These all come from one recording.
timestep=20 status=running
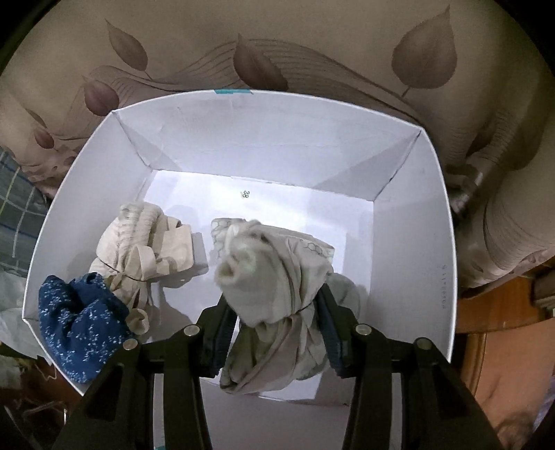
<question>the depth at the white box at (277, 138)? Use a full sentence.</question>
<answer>From where the picture was taken, the white box at (277, 138) is about 177 mm away.</answer>
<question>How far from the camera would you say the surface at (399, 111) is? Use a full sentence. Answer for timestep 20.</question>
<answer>The distance from the camera to the surface at (399, 111) comes out to 170 mm.</answer>
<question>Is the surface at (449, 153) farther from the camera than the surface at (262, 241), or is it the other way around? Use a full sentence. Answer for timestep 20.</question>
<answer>Checking the surface at (449, 153) against the surface at (262, 241), the farther from the camera turns out to be the surface at (449, 153).</answer>
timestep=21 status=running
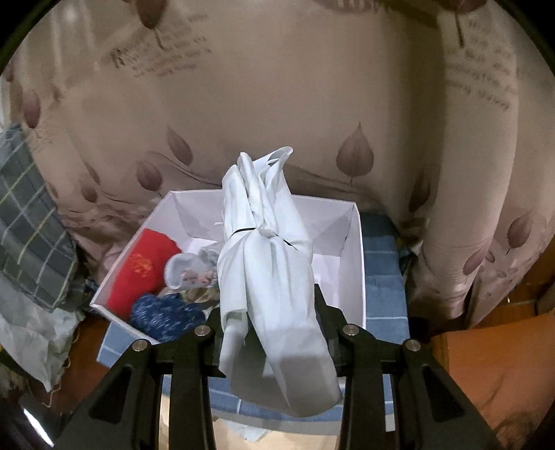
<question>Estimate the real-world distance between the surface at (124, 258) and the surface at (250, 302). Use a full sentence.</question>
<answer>Going straight from the surface at (124, 258) to the surface at (250, 302) covers 238 mm.</answer>
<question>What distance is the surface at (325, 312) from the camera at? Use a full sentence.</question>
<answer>The distance from the camera to the surface at (325, 312) is 90 mm.</answer>
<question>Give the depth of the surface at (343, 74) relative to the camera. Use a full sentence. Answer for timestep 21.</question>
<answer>The distance from the camera to the surface at (343, 74) comes out to 179 mm.</answer>
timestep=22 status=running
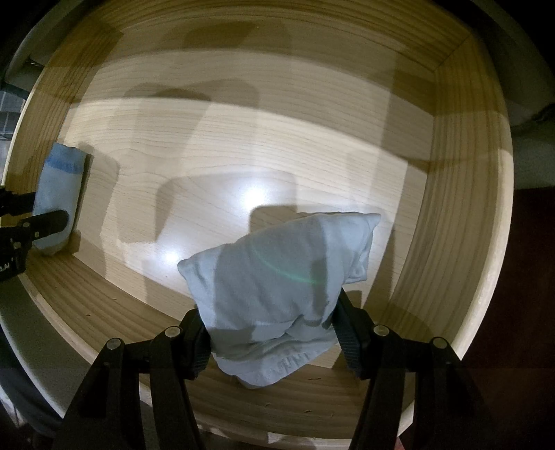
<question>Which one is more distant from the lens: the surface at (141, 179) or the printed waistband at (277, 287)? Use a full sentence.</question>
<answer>As for the surface at (141, 179) and the printed waistband at (277, 287), the farther away is the surface at (141, 179).</answer>
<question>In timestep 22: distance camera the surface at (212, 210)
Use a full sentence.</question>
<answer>The camera sees the surface at (212, 210) at a depth of 122 mm.</answer>
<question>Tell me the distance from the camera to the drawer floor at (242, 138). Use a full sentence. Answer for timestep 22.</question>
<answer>The distance from the camera to the drawer floor at (242, 138) comes out to 117 mm.</answer>
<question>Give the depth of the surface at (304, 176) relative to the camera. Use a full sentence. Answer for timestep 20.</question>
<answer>The range from the camera to the surface at (304, 176) is 217 mm.</answer>
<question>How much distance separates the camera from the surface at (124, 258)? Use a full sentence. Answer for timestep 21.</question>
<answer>Seen from the camera, the surface at (124, 258) lies at a depth of 226 mm.</answer>
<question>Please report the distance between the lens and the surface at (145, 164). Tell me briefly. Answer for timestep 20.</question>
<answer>The surface at (145, 164) is at a depth of 240 mm.</answer>
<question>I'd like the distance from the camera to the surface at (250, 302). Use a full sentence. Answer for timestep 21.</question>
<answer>Measured from the camera, the surface at (250, 302) is 81 mm away.</answer>
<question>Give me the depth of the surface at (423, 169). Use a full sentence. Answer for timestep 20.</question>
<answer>The distance from the camera to the surface at (423, 169) comes out to 126 mm.</answer>
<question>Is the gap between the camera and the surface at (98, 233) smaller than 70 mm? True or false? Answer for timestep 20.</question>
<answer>false</answer>
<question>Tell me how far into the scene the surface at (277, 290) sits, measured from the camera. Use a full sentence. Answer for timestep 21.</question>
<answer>The photo places the surface at (277, 290) at a depth of 83 mm.</answer>
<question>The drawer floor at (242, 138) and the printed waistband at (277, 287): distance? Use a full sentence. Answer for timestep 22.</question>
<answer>The drawer floor at (242, 138) and the printed waistband at (277, 287) sit about 87 mm from each other.</answer>
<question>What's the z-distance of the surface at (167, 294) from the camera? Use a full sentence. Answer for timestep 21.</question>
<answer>The distance from the camera to the surface at (167, 294) comes out to 237 mm.</answer>
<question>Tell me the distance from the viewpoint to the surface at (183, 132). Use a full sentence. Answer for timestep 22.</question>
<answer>Along the camera's viewing axis, the surface at (183, 132) is 119 mm out.</answer>
